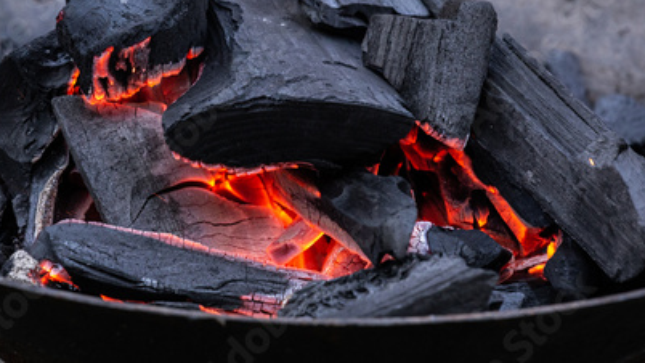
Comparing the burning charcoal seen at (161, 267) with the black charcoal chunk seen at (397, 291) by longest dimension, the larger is the burning charcoal.
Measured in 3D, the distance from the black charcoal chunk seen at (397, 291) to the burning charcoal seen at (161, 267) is 13.2 cm.
